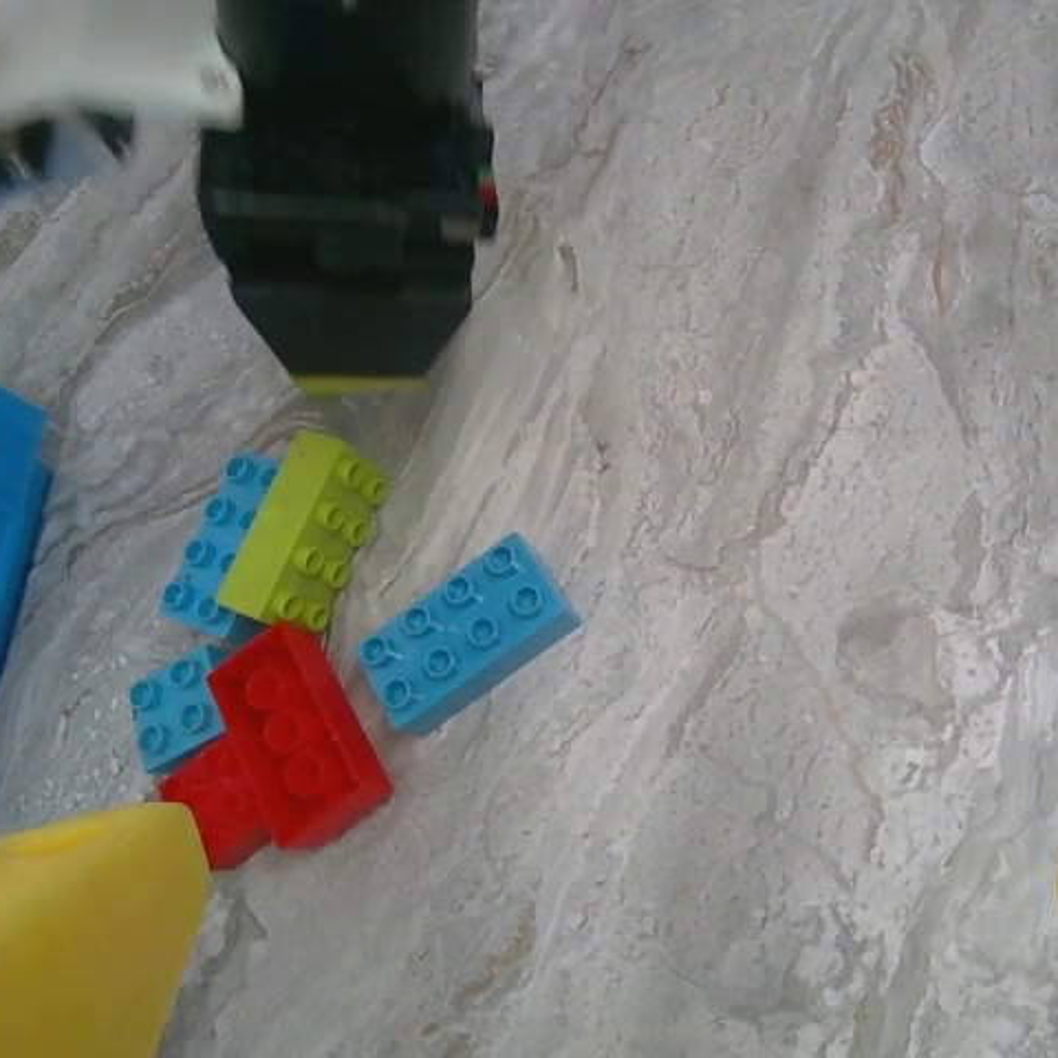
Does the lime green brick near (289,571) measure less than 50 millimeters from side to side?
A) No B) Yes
B)
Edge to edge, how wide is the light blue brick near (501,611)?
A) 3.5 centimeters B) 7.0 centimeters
A)
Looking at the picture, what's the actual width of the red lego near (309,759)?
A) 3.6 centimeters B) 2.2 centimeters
A)
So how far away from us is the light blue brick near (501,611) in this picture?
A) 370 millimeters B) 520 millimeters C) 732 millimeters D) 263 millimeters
D)
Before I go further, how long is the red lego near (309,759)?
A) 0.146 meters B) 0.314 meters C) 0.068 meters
C)
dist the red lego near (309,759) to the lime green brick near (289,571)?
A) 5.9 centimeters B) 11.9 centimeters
A)
